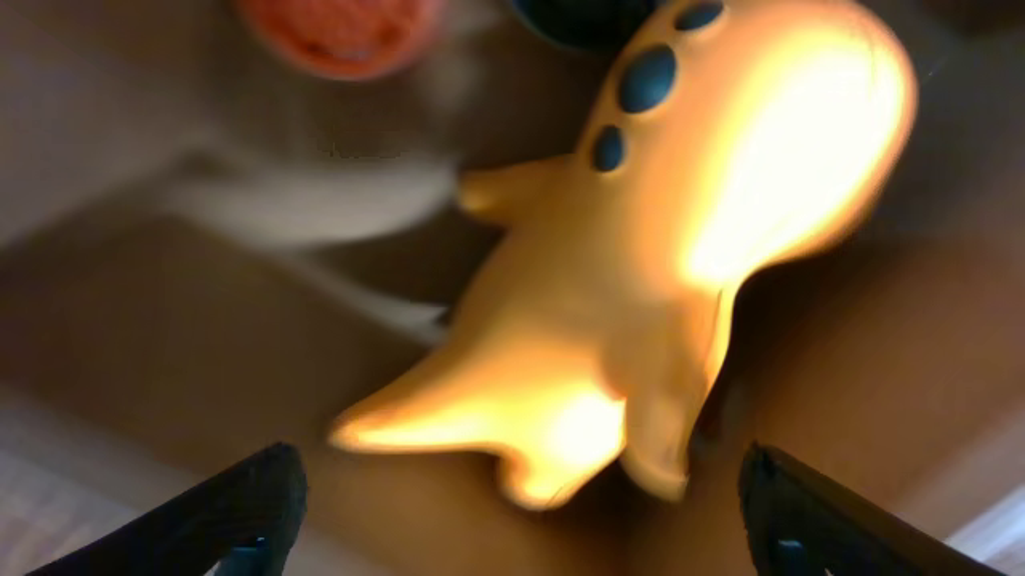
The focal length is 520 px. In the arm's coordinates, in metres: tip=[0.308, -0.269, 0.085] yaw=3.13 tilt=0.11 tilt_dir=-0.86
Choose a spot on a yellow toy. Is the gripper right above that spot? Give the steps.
Yellow toy: pixel (721, 176)
Going straight down, the gripper lands at: (522, 381)
Gap right in the image ≈ 0.037 m
Gap up in the image ≈ 0.050 m
Image right, in the arm's axes = (cos(yaw), sin(yaw)) = (cos(3.13), sin(3.13)) = (-1.000, 0.012)
Image up, in the arm's axes = (-sin(yaw), cos(yaw)) = (-0.012, -1.000)
Move = gap right × image right + gap up × image up = 0.037 × (-1.000, 0.012) + 0.050 × (-0.012, -1.000) = (-0.038, -0.050) m
Target = tip + move = (0.308, -0.269) + (-0.038, -0.050) = (0.270, -0.319) m
Length of the move = √((-0.038)² + (-0.050)²) = 0.063 m
Lined up (within 0.02 m)? 0.063 ≥ 0.02, so no
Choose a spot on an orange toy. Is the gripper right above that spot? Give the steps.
Orange toy: pixel (343, 39)
Going straight down, the gripper lands at: (522, 381)
Gap right in the image ≈ -0.049 m
Gap up in the image ≈ 0.077 m
Image right, in the arm's axes = (cos(yaw), sin(yaw)) = (cos(3.13), sin(3.13)) = (-1.000, 0.012)
Image up, in the arm's axes = (-sin(yaw), cos(yaw)) = (-0.012, -1.000)
Move = gap right × image right + gap up × image up = -0.049 × (-1.000, 0.012) + 0.077 × (-0.012, -1.000) = (0.048, -0.078) m
Target = tip + move = (0.308, -0.269) + (0.048, -0.078) = (0.356, -0.347) m
Length of the move = √(0.048² + (-0.078)²) = 0.092 m
Lined up (within 0.02 m)? 0.092 ≥ 0.02, so no
